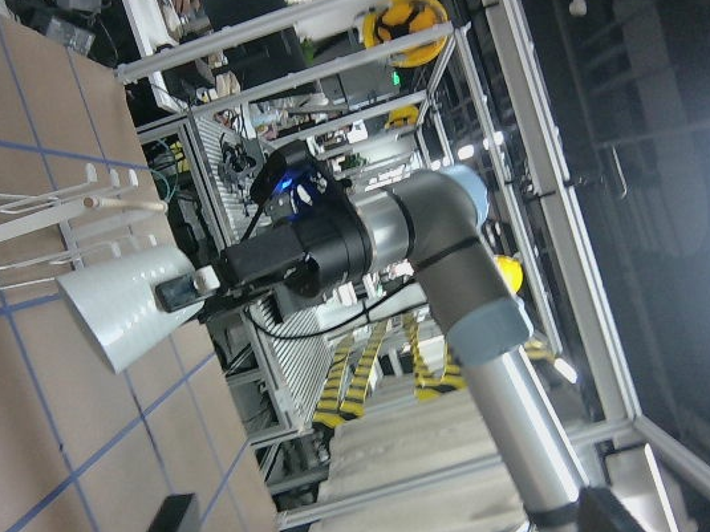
Report the depth value at the spot at pixel (21, 340). I need it in cm. Digits only.
77.6

Hey, which is nearer the camera, the spot at pixel (17, 147) or the spot at pixel (617, 386)?
spot at pixel (17, 147)

How far is the spot at pixel (76, 23) from where the picture was taken, in cm? Digits only.
131.6

Which of these is closer to the viewer: the spot at pixel (636, 527) or the spot at pixel (608, 331)?
spot at pixel (636, 527)

In this image, is the spot at pixel (89, 153) over 300 centimetres away from the camera? (yes/no)
no

What's the as-the-crow-flies distance from the spot at pixel (17, 147) to the spot at pixel (89, 153), in cm? Digits only.
22.9

